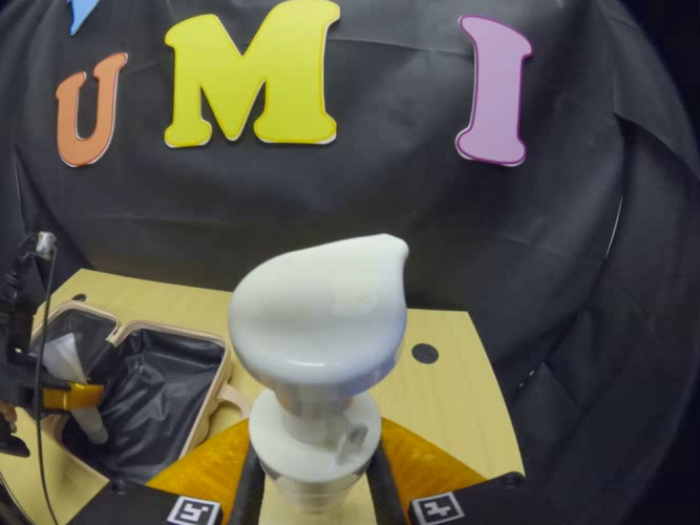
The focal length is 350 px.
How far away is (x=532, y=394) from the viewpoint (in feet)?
3.153

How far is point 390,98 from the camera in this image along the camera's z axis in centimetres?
56.4

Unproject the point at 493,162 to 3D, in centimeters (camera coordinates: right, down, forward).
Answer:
(28.3, -22.5, 61.0)

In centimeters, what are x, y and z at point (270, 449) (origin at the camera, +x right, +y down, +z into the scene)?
(-2.5, 7.0, 9.6)

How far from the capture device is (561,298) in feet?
2.549

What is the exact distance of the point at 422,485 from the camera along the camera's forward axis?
8.2 cm

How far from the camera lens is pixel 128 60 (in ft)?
1.689

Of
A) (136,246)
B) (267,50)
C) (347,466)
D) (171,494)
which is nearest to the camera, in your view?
(171,494)

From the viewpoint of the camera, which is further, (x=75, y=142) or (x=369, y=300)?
(x=75, y=142)

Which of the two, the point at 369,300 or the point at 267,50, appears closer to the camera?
the point at 369,300

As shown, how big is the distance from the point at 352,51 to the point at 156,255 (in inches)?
26.56

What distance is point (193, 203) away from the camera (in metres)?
0.676

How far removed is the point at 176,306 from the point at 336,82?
0.614 m

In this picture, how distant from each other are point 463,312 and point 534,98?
55.4cm

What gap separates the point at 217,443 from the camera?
0.352 ft

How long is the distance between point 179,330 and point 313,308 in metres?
0.525

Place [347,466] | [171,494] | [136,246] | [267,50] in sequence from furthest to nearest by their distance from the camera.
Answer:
[136,246] → [267,50] → [347,466] → [171,494]

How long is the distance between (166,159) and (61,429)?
62.0 centimetres

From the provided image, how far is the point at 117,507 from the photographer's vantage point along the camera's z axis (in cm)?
4.9

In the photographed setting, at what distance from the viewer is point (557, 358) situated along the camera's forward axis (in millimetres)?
897

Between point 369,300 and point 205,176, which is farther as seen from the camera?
point 205,176

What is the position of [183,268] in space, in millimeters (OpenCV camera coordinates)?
(-400, 8, 766)

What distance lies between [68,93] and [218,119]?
461mm
